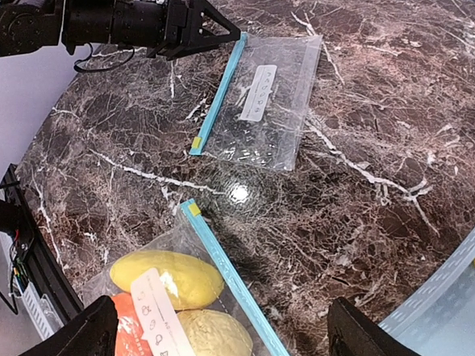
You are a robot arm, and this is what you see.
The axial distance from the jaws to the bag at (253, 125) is twenty-five centimetres.
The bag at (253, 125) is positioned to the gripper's right.
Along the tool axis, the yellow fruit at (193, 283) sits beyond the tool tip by ten centimetres.
